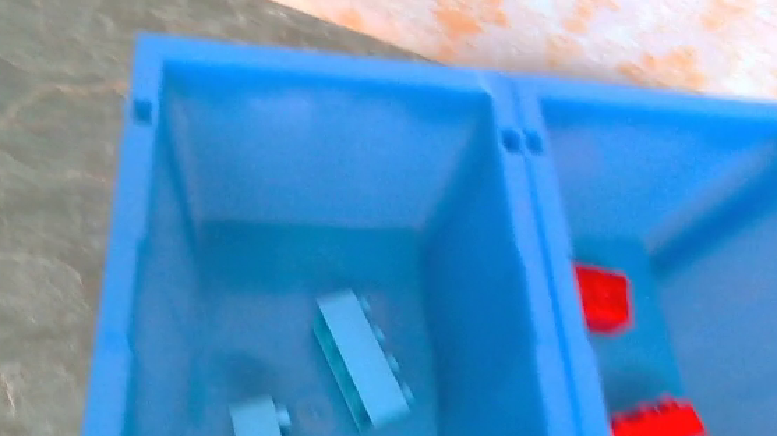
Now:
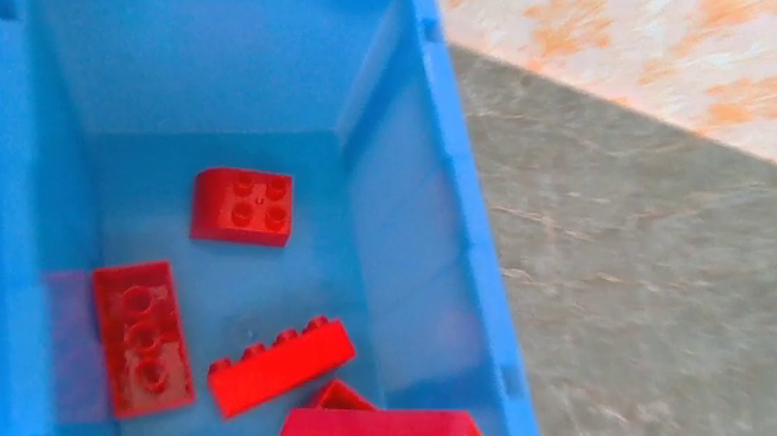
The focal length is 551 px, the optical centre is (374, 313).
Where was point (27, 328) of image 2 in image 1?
[587, 377]
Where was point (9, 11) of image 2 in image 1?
[538, 148]
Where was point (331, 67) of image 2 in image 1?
[681, 189]
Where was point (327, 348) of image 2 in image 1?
[681, 426]
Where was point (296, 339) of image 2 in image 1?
[655, 414]
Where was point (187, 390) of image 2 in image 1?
out of view
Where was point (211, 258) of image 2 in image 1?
hidden
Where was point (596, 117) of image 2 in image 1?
out of view
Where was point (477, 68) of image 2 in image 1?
hidden
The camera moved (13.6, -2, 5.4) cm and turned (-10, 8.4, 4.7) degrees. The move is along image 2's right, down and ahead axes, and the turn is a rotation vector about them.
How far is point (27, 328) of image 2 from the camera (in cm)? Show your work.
Same point in image 1: (587, 377)
Lens distortion: small
With the camera's turn undone = (587, 377) rotated by (10, -8.4, -4.7) degrees = (498, 266)
Shift in x = 498 - 27 = 471 px
Pixels from centre = 498 - 374 = 124 px
Depth = (focal length · move right - pixels from centre · move ahead) / shift = (551 · 13.6 - 124 · 5.4) / 471 = (7493.6 - 669.6) / 471 = 6824 / 471 = 14.5 cm
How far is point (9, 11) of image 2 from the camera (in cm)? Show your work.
Same point in image 1: (538, 148)
Lens distortion: small
With the camera's turn undone = (538, 148) rotated by (10, -8.4, -4.7) degrees = (443, 33)
Shift in x = 443 - 9 = 434 px
Pixels from centre = 443 - 374 = 69 px
Depth = (focal length · move right - pixels from centre · move ahead) / shift = (551 · 13.6 - 69 · 5.4) / 434 = (7493.6 - 372.6) / 434 = 7121 / 434 = 16.4 cm
